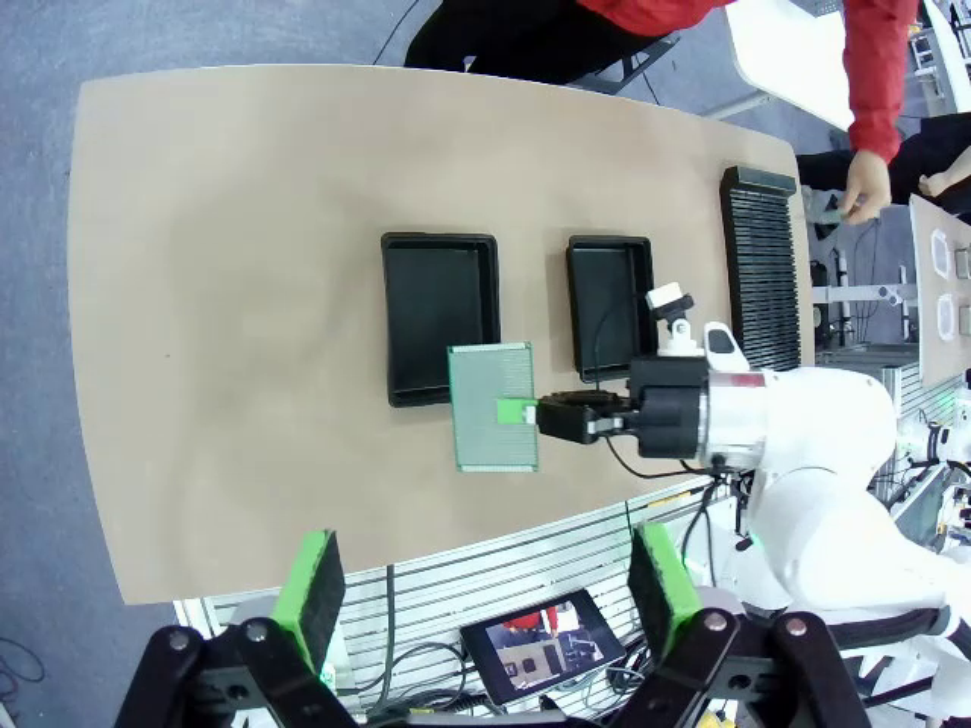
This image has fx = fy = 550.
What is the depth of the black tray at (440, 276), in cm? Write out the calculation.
True size: about 19.1 cm
Opposite edges: (438, 233), (445, 401)
Size in the image = sqrt((445 - 438)^2 + (401 - 233)^2) = 168 px
Depth = focal length * true size / size in the image = 550 * 19.1 / 168 = 62.5 cm
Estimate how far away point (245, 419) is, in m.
0.547
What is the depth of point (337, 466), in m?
0.594
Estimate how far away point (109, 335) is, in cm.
47.8
